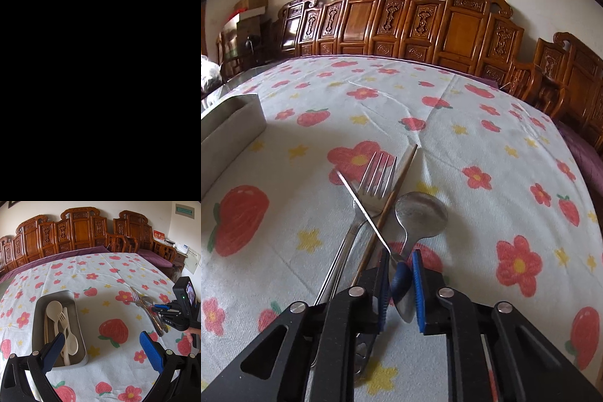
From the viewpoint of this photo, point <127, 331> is twenty-four centimetres away.
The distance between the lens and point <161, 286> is thirty-nine centimetres.
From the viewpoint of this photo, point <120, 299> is thirty-two centimetres away.
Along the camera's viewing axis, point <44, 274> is forty-six centimetres out.
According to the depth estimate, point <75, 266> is fifty centimetres from the camera.
